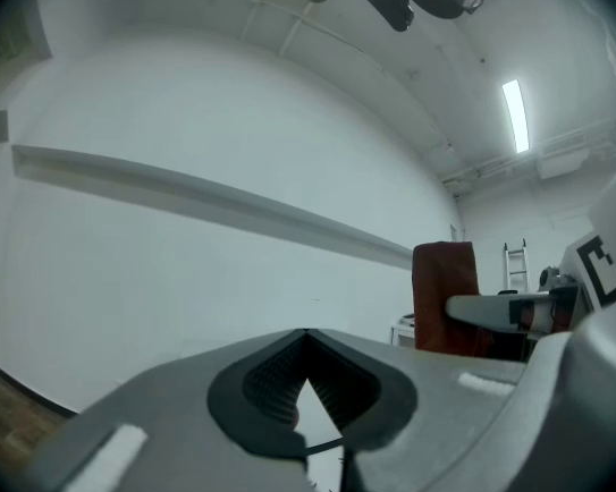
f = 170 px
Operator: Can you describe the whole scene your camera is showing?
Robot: The view is a wide-angle look across a room with large white walls, a high white ceiling and a patch of wood-look floor at the lower left. Grey and black gripper parts fill the bottom of the picture, and on the right a grey jaw-like part is beside a rust-brown item. A ladder stands against the far wall.
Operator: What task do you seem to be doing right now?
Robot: I seem to be handling a rust-brown item with a gripper, though the exact goal isn't clear.
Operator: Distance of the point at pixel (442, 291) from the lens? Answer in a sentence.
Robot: The distance from the camera to the point at pixel (442, 291) is 15.5 centimetres.
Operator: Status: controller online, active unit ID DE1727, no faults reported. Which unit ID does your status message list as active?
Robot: Unit ID DE1727
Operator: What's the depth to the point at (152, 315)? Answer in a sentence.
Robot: The point at (152, 315) is at a depth of 56.3 centimetres.
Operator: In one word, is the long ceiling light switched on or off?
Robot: On
